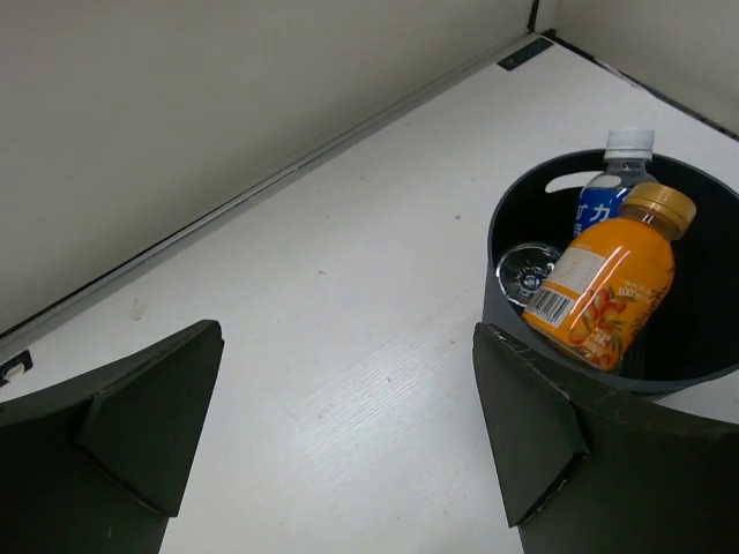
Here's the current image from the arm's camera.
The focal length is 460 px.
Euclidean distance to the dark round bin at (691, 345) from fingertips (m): 0.34
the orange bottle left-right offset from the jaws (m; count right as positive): 0.15
